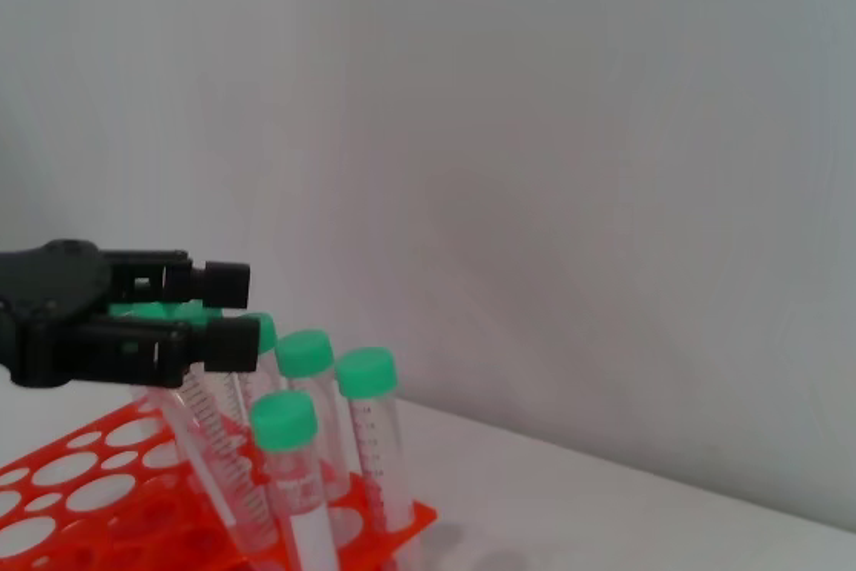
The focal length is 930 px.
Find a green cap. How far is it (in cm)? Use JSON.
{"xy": [283, 416], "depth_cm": 32.9}
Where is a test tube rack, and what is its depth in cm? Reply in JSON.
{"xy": [65, 519], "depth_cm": 42.5}
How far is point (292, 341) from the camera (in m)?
0.382
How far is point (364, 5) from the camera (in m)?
0.487
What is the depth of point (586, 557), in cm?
42.3
